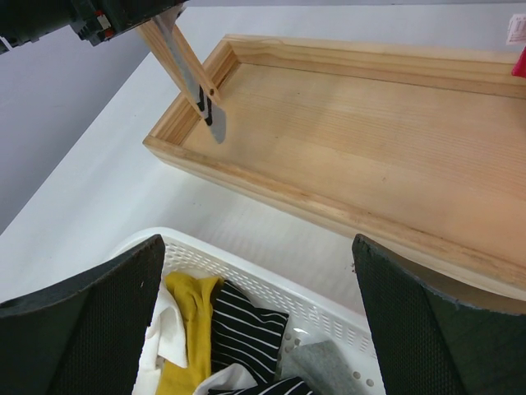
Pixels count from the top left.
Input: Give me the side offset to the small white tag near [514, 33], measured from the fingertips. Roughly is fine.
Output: 23 centimetres to the right.
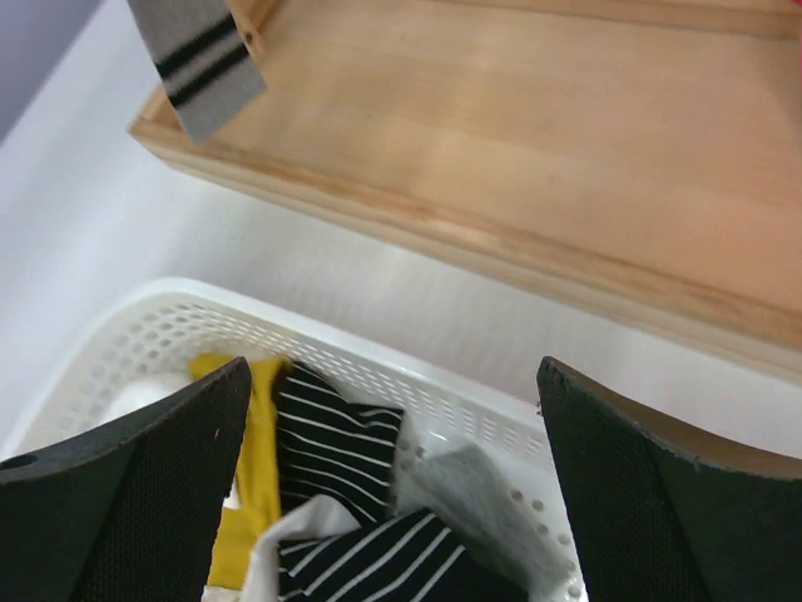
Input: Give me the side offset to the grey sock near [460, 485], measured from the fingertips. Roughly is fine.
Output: 4 centimetres to the right.
